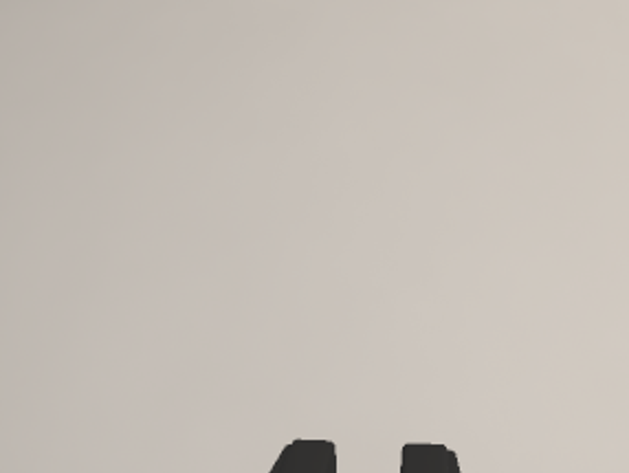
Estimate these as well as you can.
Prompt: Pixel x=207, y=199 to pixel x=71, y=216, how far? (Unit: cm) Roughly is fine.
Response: 5 centimetres.

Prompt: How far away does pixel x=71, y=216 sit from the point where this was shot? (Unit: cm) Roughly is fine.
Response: 20 centimetres.

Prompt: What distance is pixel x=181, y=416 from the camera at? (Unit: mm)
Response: 162 millimetres.

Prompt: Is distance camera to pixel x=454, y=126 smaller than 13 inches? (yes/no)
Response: Yes.

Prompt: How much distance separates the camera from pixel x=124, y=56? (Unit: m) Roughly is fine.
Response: 0.24 metres.

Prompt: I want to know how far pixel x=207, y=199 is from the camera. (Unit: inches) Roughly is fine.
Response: 8 inches.

